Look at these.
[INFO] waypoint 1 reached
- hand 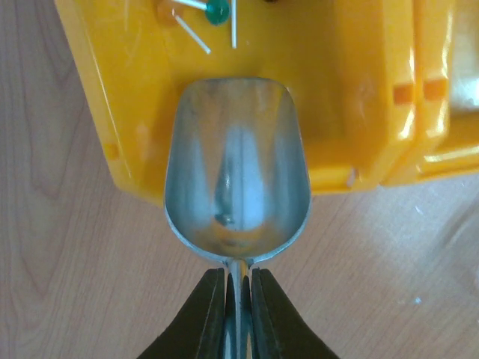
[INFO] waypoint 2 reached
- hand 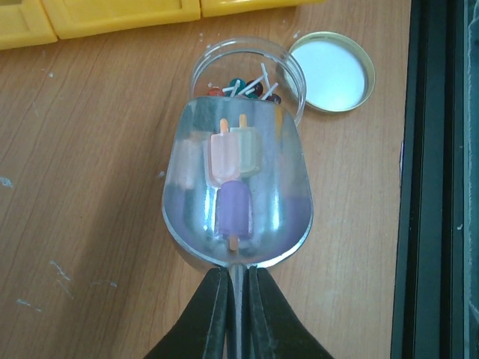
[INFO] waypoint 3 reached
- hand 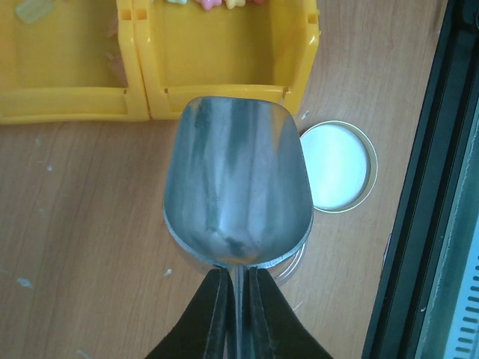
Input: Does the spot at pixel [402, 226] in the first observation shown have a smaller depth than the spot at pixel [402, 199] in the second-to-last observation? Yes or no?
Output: Yes
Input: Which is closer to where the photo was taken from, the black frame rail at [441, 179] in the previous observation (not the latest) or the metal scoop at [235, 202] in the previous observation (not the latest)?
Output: The metal scoop
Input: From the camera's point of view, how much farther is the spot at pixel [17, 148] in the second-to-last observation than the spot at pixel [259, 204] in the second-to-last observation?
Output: Approx. 0.119 meters
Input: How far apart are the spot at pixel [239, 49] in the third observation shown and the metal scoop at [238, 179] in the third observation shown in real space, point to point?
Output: Approx. 0.188 meters
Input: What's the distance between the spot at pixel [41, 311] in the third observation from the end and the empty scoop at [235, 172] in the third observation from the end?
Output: Approx. 0.274 meters
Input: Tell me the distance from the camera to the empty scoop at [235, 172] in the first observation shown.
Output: Approx. 0.122 meters
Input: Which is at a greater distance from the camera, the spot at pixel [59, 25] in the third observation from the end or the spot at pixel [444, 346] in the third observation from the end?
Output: The spot at pixel [444, 346] in the third observation from the end
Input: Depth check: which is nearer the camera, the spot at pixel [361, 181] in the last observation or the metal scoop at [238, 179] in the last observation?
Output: The metal scoop at [238, 179] in the last observation
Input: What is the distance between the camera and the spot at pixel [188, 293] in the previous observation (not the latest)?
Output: Approx. 0.219 meters
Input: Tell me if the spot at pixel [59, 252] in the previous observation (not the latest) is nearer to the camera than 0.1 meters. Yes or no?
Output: No
